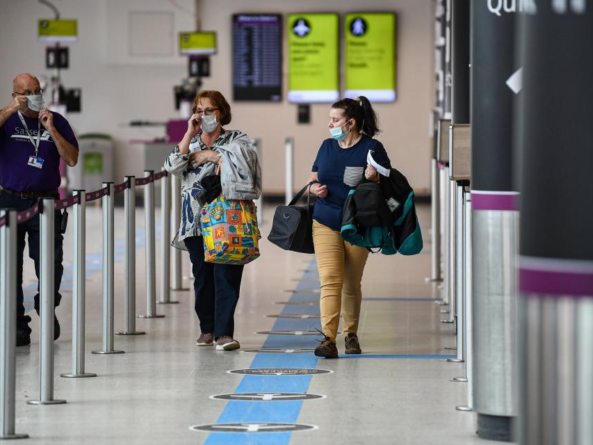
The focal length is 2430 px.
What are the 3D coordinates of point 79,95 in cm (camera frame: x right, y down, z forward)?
(-323, -189, 3624)

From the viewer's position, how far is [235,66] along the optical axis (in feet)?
139

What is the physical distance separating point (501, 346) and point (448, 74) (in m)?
9.60

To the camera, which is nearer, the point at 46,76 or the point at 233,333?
the point at 233,333

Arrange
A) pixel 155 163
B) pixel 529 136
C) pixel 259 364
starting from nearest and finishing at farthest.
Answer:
pixel 529 136 → pixel 259 364 → pixel 155 163

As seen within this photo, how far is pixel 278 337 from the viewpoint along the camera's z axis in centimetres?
1498

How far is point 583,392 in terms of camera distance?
5137mm

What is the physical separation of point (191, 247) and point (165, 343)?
2.52 feet

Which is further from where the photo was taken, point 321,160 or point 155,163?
point 155,163

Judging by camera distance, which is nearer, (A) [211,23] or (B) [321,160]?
(B) [321,160]

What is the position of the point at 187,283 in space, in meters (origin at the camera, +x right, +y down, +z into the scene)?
(-0.95, 0.53, 21.16)

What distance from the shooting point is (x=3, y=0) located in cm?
4297

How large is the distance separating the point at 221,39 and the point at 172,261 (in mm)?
17605

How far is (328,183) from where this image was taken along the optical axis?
13257 millimetres

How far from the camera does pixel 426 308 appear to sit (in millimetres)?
17729

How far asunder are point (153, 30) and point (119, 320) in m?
26.1

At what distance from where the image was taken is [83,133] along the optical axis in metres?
42.8

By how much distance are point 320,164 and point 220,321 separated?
1.21 metres

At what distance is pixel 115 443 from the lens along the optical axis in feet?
31.0

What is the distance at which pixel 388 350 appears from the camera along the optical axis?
14.0 meters

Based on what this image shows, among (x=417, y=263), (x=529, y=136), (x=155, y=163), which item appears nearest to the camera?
(x=529, y=136)

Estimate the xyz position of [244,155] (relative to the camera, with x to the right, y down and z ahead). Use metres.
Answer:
(-0.29, -0.37, 13.56)

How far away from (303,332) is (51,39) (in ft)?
72.1
